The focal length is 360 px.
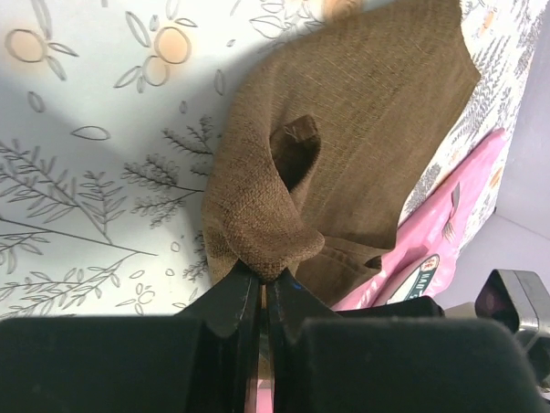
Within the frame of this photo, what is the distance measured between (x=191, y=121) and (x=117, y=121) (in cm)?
2.9

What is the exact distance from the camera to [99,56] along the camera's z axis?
0.340 feet

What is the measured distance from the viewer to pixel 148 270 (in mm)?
162

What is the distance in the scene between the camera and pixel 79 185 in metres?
0.119

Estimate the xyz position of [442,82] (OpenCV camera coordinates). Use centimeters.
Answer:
(12.2, -9.0, 26.2)

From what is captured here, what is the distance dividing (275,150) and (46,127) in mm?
96

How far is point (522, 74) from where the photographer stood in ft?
1.390

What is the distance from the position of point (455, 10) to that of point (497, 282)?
0.526 ft

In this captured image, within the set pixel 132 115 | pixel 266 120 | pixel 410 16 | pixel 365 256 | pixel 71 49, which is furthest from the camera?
pixel 365 256

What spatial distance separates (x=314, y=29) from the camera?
6.22 inches

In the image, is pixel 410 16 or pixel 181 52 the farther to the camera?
pixel 410 16

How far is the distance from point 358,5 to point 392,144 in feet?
0.364

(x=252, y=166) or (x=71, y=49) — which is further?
(x=252, y=166)

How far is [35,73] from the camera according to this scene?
95 millimetres

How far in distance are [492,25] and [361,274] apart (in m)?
0.228

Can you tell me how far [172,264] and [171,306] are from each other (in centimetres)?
3.0

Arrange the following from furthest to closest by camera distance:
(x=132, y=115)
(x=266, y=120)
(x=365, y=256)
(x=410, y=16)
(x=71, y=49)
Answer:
(x=365, y=256), (x=410, y=16), (x=266, y=120), (x=132, y=115), (x=71, y=49)

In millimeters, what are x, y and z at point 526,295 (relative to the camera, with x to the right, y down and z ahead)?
(140, 50, 200)

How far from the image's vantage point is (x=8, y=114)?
3.74 inches

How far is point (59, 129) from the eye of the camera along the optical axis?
0.347 feet

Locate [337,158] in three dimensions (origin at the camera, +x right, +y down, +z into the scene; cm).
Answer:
(3.6, -2.8, 21.2)

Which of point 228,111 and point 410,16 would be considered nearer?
point 228,111

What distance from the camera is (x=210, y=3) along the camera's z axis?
11.9 centimetres
